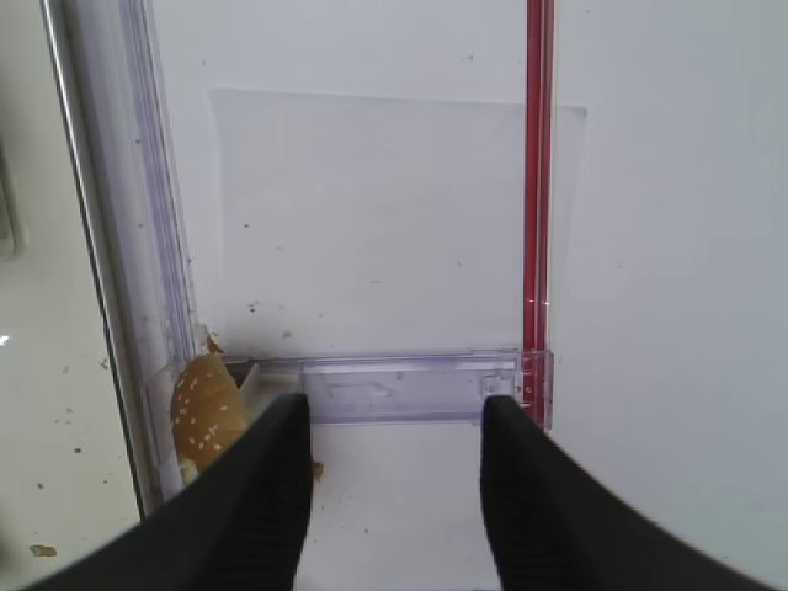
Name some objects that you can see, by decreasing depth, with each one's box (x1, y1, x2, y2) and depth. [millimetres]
- red plastic strip: [523, 0, 554, 426], 272 mm
- brown bread roll: [170, 353, 249, 484], 218 mm

